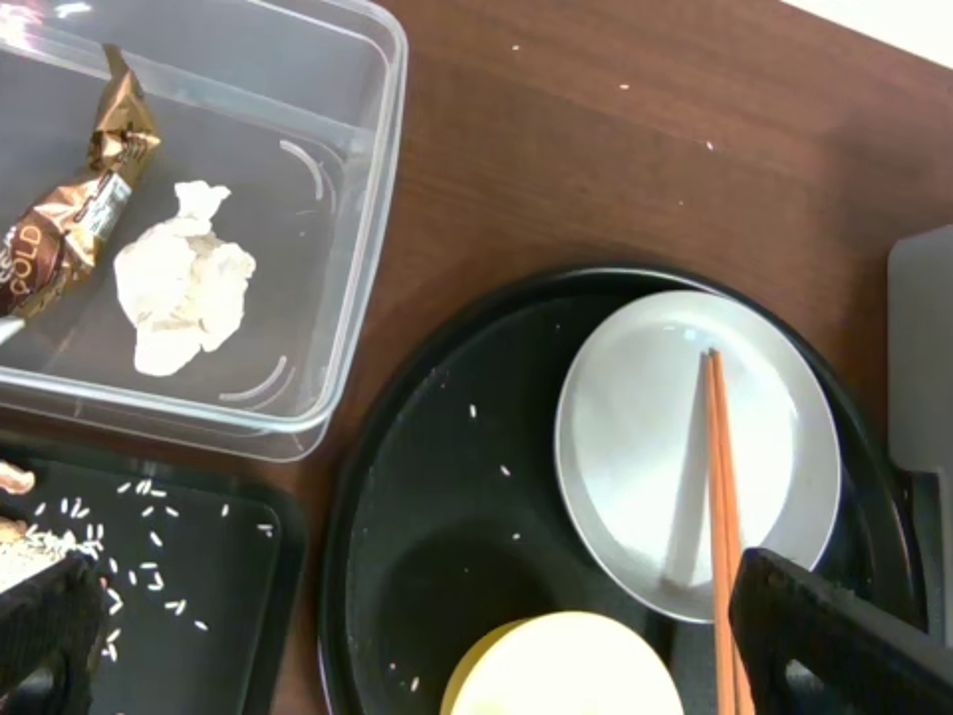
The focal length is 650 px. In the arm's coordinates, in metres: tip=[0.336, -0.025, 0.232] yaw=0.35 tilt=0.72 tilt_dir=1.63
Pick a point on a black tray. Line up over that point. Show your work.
Black tray: pixel (455, 553)
Spot straight below the gripper: (302, 531)
Gap right in the image ≈ 0.080 m
Gap up in the image ≈ -0.010 m
Image right, in the arm's axes = (cos(yaw), sin(yaw)) = (cos(0.35), sin(0.35)) = (0.939, 0.343)
Image up, in the arm's axes = (-sin(yaw), cos(yaw)) = (-0.343, 0.939)
Move = gap right × image right + gap up × image up = 0.080 × (0.939, 0.343) + (-0.010) × (-0.343, 0.939) = (0.079, 0.018) m
Goal = tip + move = (0.336, -0.025) + (0.079, 0.018) = (0.415, -0.007) m
Length of the move = √(0.079² + 0.018²) = 0.081 m
Lined up before the move (within 0.02 m)? 0.081 ≥ 0.02, so no
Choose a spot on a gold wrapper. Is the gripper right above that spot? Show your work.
Gold wrapper: pixel (58, 235)
Spot straight below the gripper: (302, 531)
Gap right in the image ≈ -0.119 m
Gap up in the image ≈ 0.133 m
Image right, in the arm's axes = (cos(yaw), sin(yaw)) = (cos(0.35), sin(0.35)) = (0.939, 0.343)
Image up, in the arm's axes = (-sin(yaw), cos(yaw)) = (-0.343, 0.939)
Move = gap right × image right + gap up × image up = -0.119 × (0.939, 0.343) + 0.133 × (-0.343, 0.939) = (-0.157, 0.084) m
Goal = tip + move = (0.336, -0.025) + (-0.157, 0.084) = (0.179, 0.059) m
Length of the move = √((-0.157)² + 0.084²) = 0.178 m
Lined up (within 0.02 m)? 0.178 ≥ 0.02, so no
